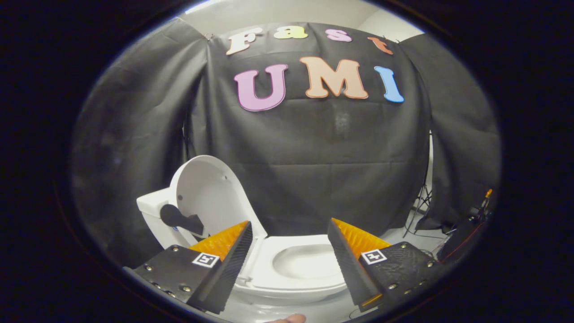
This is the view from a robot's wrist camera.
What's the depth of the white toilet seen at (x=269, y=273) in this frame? 34.8cm
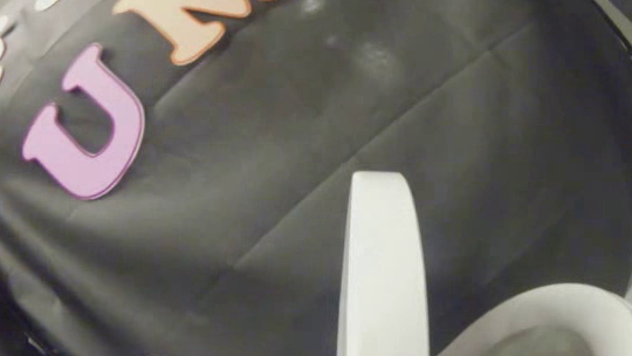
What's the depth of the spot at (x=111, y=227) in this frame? 74.6cm
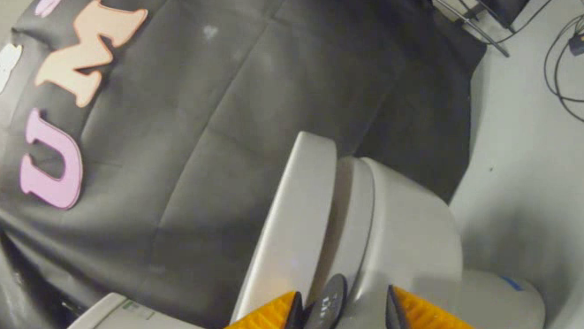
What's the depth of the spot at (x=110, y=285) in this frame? 73.4cm
